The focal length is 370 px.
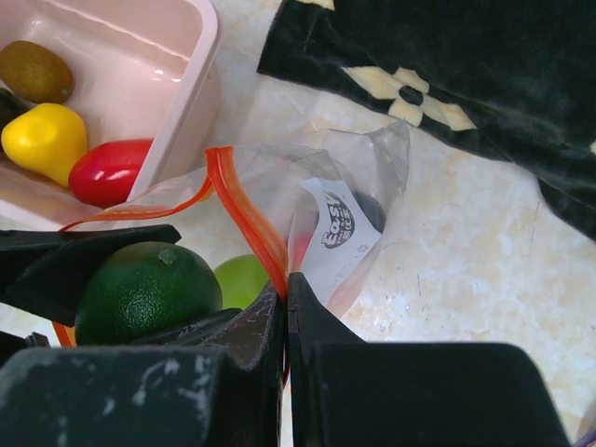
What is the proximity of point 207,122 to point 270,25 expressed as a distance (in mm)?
138

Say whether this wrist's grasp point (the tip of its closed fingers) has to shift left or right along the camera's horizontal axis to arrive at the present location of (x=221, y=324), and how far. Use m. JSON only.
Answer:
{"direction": "left", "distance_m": 0.029}

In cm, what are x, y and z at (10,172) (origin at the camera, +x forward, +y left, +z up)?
(36.8, 29.3, 5.5)

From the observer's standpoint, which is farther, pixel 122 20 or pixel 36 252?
pixel 122 20

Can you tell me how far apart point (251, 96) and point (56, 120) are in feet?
0.658

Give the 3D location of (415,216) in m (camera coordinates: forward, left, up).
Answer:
(0.413, -0.133, 0.011)

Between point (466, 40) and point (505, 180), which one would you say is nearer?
point (466, 40)

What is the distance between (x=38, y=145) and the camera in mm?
344

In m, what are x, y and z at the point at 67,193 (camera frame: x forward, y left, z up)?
(0.377, 0.240, 0.035)

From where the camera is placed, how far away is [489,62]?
297 mm

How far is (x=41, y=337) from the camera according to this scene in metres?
0.192

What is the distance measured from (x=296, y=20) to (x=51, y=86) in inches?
10.74

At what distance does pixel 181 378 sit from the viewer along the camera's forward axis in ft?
0.105

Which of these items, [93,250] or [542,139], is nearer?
[93,250]

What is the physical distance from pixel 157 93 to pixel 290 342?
0.414 m

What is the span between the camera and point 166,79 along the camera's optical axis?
418mm

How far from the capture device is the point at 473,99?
13.38 inches

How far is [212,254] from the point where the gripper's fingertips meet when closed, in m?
0.278

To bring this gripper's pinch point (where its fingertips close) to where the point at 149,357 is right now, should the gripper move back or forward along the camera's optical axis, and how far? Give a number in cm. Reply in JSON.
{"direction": "back", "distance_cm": 11.6}

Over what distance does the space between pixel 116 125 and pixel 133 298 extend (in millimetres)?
333

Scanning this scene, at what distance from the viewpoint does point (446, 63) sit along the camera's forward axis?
1.063 feet

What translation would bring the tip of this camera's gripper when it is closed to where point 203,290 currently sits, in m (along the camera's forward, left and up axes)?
(0.018, 0.040, -0.009)

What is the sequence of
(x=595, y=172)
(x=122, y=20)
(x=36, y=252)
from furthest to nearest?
(x=122, y=20) > (x=595, y=172) > (x=36, y=252)

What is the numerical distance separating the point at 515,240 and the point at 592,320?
125 millimetres

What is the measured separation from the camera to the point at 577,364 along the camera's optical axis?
406mm

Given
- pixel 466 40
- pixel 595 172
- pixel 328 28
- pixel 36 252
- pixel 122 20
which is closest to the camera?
pixel 36 252

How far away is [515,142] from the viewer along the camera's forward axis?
363 millimetres
